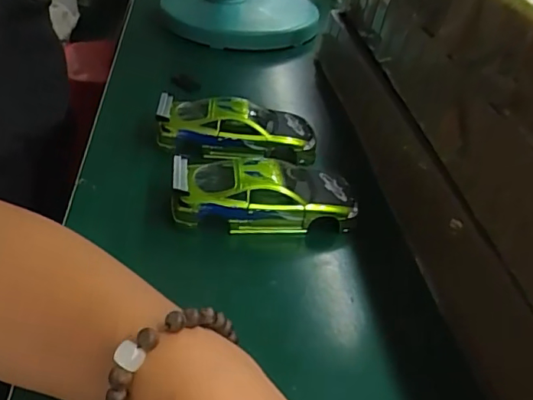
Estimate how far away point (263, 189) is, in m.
0.34
